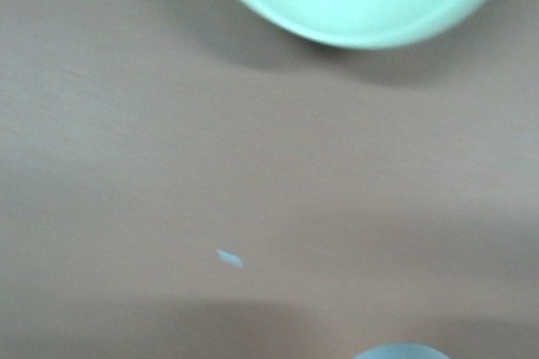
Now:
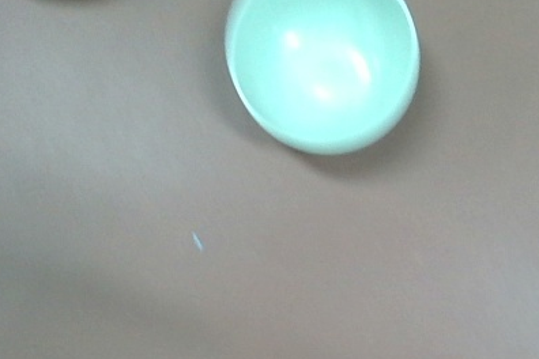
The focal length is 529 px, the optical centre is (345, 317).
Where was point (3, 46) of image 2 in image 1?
out of view
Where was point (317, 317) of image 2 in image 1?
[452, 316]
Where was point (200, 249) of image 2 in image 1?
[251, 277]
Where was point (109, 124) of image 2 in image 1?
[32, 129]
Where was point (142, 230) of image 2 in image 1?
[152, 279]
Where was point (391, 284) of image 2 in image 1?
out of view
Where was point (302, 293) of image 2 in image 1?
[421, 289]
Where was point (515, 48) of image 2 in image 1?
out of view
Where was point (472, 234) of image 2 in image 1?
out of view
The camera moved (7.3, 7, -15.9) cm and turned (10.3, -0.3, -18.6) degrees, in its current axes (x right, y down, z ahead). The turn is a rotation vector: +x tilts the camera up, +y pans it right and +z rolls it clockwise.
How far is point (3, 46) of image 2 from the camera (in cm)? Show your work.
In image 1: out of view, so can't triangulate
Estimated depth ≈ 41.1 cm
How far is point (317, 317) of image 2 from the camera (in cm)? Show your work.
In image 1: (452, 316)
Lens distortion: small
Corrected for the turn = (452, 316) rotated by (-10.3, 0.3, 18.6) degrees = (436, 446)
Parallax in y = 446 - 317 = 129 px
Pixels from centre = 446 - 317 = 129 px
Depth = (focal length × move down - pixels from centre × move ahead) / parallax = (529 × 7 - 129 × (-15.9)) / 129 = (3703 - (-2051.1)) / 129 = 5754.1 / 129 = 44.6 cm
